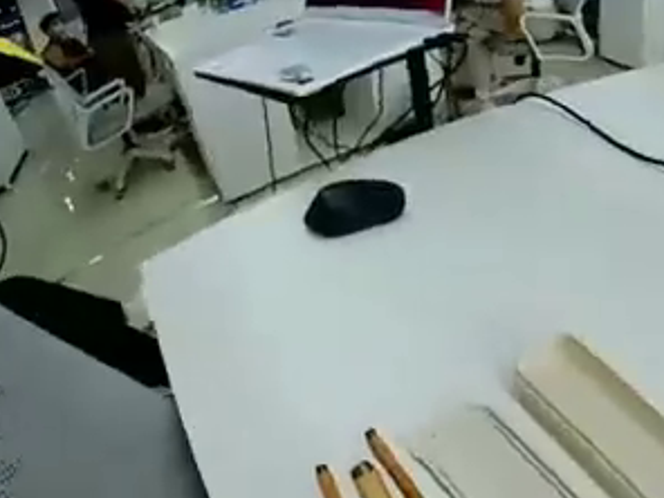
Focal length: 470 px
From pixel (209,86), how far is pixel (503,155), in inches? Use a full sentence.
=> Measured in 3D, the distance from pixel (209,86) to pixel (503,155) is 65.9 in.
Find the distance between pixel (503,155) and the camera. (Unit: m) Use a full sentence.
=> Pixel (503,155) has a depth from the camera of 0.526 m.
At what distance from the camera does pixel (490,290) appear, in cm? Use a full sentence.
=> Along the camera's viewing axis, pixel (490,290) is 36.2 cm out.
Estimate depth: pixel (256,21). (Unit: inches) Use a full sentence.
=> The z-distance from the camera to pixel (256,21) is 80.1 in.
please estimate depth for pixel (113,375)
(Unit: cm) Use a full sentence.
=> Seen from the camera, pixel (113,375) lies at a depth of 32.1 cm.
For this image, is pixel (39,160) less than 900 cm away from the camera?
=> yep
